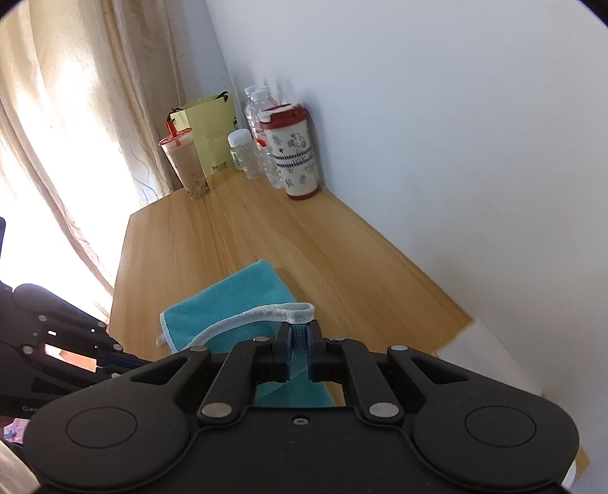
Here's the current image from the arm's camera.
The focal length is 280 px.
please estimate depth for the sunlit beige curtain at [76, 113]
31.7 inches
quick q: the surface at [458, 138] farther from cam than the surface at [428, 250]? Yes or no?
No
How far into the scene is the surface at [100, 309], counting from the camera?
50.7 inches
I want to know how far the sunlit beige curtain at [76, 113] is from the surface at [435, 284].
54.9 inches
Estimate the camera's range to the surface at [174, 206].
27.8 inches
